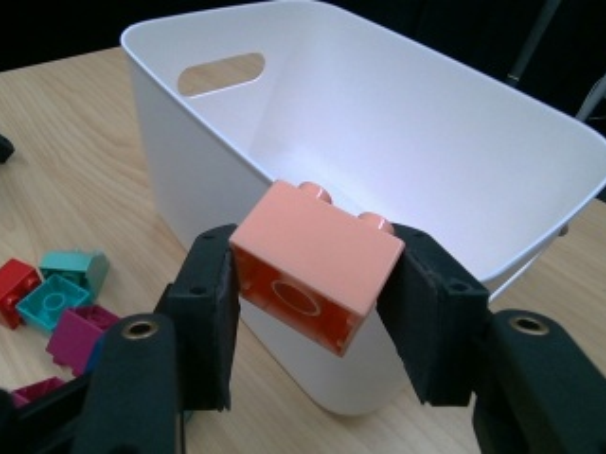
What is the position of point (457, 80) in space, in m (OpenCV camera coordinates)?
(0.102, -0.097, 0.279)

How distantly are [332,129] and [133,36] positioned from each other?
0.604 feet

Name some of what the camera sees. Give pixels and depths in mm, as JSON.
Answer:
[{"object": "salmon-pink brick", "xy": [317, 260], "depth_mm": 85}, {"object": "white bin", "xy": [406, 161], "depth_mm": 333}]

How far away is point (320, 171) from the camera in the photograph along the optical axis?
1.315 feet

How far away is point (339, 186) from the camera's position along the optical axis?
0.391 metres

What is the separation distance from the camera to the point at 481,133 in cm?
28.0

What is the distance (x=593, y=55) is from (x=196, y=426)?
2.236 metres

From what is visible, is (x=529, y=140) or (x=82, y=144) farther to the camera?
(x=82, y=144)

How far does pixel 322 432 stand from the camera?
243 millimetres

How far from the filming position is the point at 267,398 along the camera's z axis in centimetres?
25.1

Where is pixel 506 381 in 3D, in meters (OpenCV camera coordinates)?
(0.030, 0.023, 0.062)

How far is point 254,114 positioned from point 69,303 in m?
0.219

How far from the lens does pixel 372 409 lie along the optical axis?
23.9cm

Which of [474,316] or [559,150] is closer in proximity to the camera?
[474,316]

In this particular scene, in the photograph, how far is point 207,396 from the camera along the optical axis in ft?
0.243

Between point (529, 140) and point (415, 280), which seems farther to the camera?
point (529, 140)

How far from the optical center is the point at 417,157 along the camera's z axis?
12.77 inches

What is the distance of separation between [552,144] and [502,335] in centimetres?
22.6
